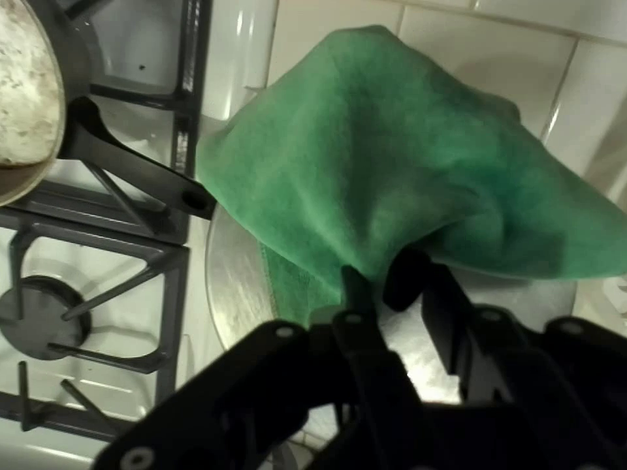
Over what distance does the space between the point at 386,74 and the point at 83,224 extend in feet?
1.062

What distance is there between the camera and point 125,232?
39.0 cm

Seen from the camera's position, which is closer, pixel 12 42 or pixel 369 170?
pixel 369 170

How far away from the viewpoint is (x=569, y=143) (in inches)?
13.03

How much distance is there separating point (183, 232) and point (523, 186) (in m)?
0.291

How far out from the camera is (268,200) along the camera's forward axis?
162mm

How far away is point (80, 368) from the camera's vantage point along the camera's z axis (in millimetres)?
470

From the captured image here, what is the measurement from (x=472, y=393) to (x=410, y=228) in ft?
0.169

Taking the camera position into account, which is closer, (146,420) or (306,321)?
(146,420)

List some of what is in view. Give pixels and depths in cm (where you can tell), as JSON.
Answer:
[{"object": "cloth", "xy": [361, 143], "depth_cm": 15.8}, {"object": "lid", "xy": [239, 278]}]

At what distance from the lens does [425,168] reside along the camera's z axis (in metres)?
0.159

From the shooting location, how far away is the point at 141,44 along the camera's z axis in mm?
366

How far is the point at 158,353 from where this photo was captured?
44.4cm

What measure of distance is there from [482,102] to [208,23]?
0.233 m

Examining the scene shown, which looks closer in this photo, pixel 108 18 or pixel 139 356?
pixel 108 18

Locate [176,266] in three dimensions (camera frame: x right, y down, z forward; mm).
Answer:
(-114, 26, 397)

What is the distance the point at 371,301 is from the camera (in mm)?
140

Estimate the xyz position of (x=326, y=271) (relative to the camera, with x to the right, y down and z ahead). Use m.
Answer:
(0.004, 0.012, 0.158)
